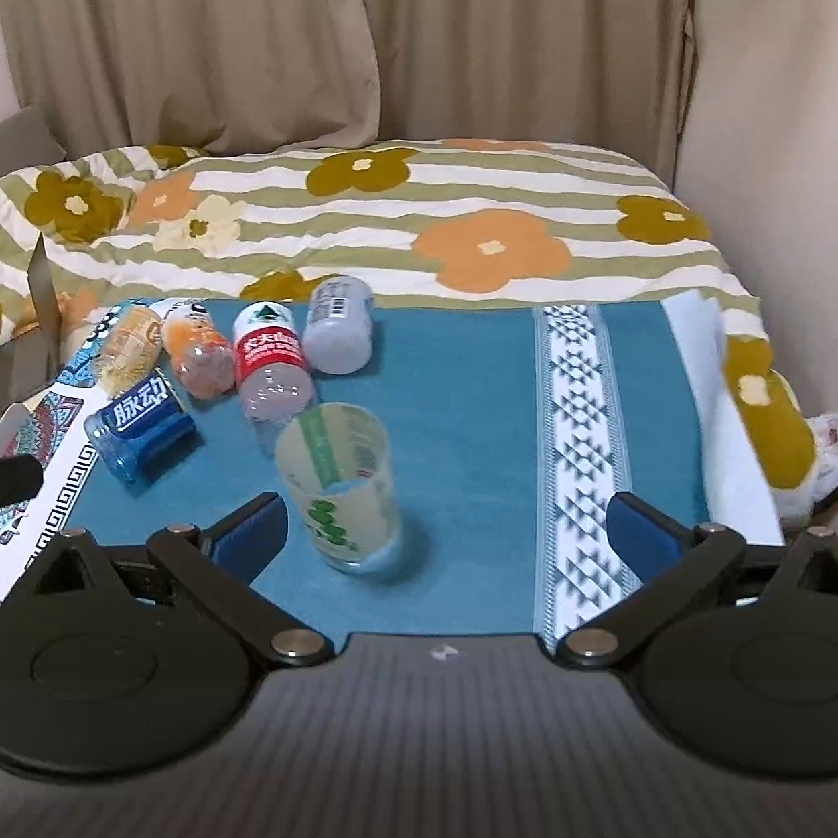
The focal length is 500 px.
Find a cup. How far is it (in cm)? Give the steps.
Pixel: (333, 452)
Edges: (295, 505), (389, 464)
Size in the image = √((389 − 295)² + (505 − 464)²) = 103 px
Actual size ≈ 5.6 cm
Depth = focal length × actual size / size in the image = 500 × 5.6 / 103 = 27.2 cm
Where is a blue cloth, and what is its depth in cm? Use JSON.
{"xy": [448, 382], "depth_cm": 43.3}
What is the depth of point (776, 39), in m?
0.668
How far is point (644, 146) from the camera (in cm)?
130.5
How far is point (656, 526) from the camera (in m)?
0.106
